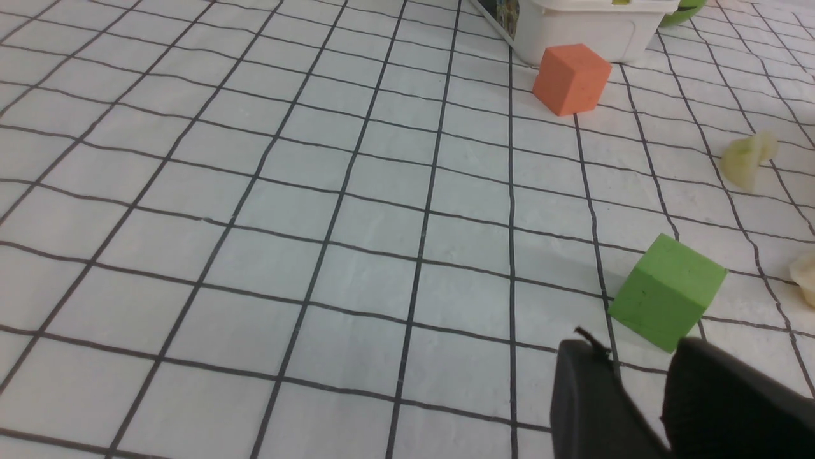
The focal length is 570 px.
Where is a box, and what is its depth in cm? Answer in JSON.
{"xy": [586, 25], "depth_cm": 44.0}
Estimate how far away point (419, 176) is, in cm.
34.1
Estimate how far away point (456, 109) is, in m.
0.404
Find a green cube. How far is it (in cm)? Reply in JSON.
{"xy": [666, 289], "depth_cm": 25.4}
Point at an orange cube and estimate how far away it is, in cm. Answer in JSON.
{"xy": [570, 78], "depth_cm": 39.7}
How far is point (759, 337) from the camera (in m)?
0.289
